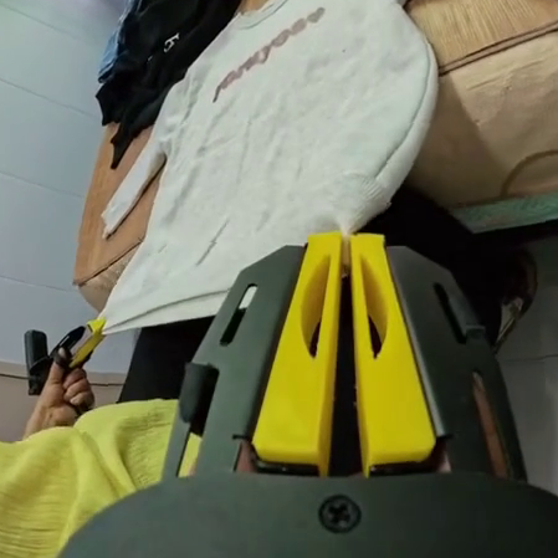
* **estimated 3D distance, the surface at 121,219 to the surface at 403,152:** 0.983 m
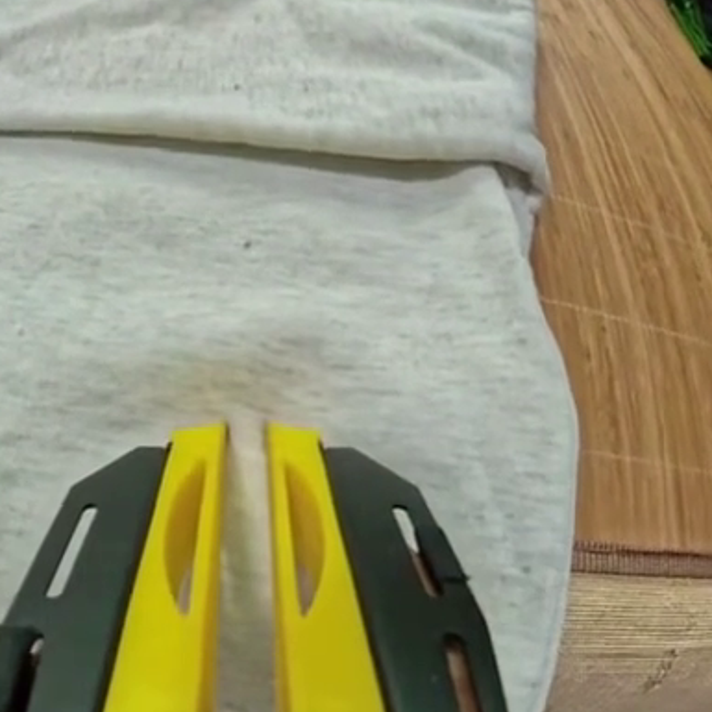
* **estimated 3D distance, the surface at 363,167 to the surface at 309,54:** 0.094 m
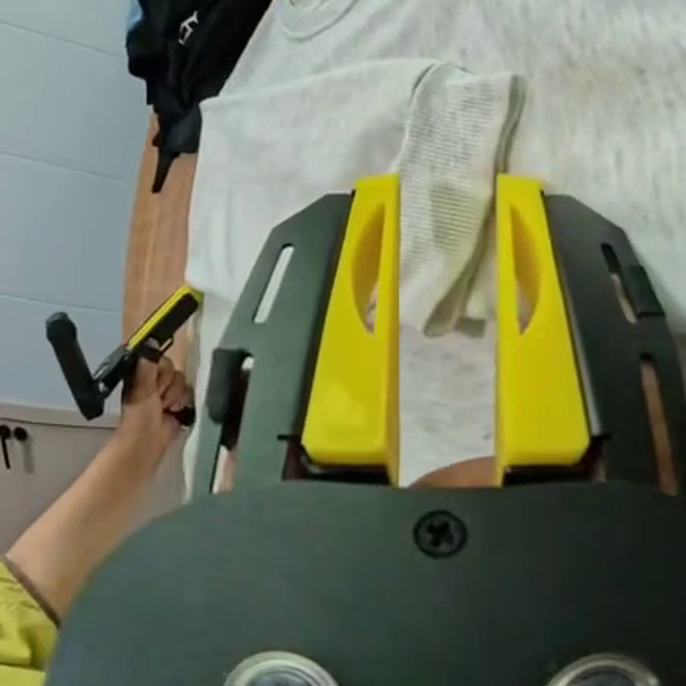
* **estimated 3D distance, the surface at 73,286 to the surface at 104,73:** 1.010 m
